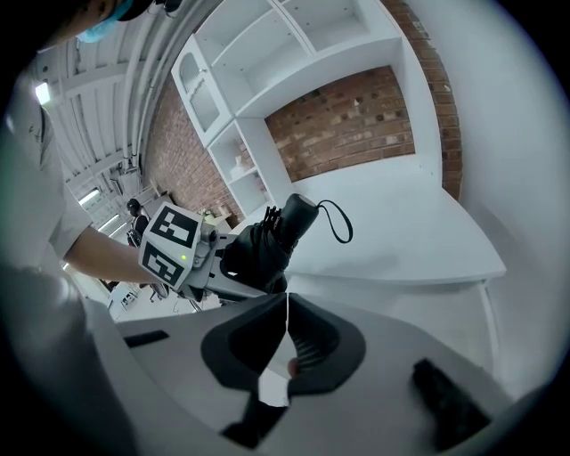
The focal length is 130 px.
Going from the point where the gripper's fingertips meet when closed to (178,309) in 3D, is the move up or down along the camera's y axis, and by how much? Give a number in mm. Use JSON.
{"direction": "down", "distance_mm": 1138}

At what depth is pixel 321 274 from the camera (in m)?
0.277

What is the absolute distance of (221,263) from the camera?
181 millimetres

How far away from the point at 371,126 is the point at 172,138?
6.859ft

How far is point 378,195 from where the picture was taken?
0.439m

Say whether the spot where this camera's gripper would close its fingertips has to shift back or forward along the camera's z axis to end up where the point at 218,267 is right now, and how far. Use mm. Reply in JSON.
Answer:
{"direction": "forward", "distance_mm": 67}

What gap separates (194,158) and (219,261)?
162.7cm

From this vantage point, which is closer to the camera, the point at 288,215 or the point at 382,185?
the point at 288,215

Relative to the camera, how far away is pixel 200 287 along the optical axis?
0.461ft

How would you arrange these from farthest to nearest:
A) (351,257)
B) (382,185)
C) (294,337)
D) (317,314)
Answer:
1. (382,185)
2. (351,257)
3. (294,337)
4. (317,314)

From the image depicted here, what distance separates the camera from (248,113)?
0.526 metres

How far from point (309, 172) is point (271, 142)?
1.005 ft

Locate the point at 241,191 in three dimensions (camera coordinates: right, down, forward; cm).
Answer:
(-29.7, -23.1, 85.4)

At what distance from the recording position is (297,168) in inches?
33.96

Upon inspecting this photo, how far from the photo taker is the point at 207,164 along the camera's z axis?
1213 mm

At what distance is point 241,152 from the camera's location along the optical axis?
2.850ft

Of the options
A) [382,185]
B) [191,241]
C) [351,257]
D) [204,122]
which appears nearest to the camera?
[191,241]

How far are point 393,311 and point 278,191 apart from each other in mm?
689

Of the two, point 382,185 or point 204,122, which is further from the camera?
point 204,122

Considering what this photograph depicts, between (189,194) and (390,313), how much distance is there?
2.319 metres

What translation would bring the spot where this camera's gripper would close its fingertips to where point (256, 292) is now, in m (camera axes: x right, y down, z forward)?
(-0.036, 0.043, 0.073)

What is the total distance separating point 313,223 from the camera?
47.8 centimetres

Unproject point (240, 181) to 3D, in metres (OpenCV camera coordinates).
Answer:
(-0.308, -0.295, 0.841)

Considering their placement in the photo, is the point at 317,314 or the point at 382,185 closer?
the point at 317,314

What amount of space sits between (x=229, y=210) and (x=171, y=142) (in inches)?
49.39

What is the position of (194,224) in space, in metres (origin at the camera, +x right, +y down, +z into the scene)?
(-0.124, -0.001, 0.161)

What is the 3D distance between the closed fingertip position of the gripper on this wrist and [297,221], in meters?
0.076
